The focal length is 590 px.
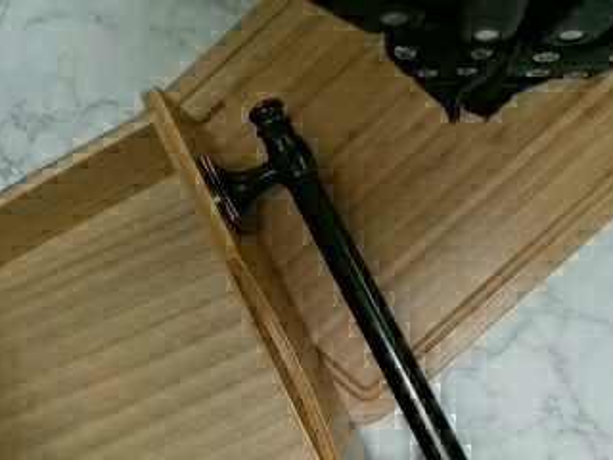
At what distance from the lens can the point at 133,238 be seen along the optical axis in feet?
1.498

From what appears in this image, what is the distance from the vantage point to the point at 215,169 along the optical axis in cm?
38.1

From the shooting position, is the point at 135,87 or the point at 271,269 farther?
the point at 135,87

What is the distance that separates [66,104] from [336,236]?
0.276m

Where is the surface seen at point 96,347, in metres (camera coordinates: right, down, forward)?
(-0.154, 0.087, 0.450)

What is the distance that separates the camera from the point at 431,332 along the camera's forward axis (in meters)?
0.416

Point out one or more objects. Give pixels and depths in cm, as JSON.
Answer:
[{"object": "single cutting board", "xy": [510, 181], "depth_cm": 42.2}, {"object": "handle", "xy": [347, 278], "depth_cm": 36.5}]

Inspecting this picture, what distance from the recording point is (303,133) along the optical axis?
456 millimetres

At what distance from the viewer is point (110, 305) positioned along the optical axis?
1.485 feet

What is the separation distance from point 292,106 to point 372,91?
0.063 metres

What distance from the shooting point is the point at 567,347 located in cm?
40.7

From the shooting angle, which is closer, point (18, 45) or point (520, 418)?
point (520, 418)

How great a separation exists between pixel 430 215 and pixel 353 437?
164mm

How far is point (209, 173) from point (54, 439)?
0.236m

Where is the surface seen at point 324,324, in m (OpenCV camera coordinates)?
(0.013, 0.069, 0.428)

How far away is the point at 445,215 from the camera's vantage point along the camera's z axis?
42.6cm

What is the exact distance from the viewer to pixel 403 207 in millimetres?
433

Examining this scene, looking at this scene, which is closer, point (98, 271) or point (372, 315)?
point (372, 315)
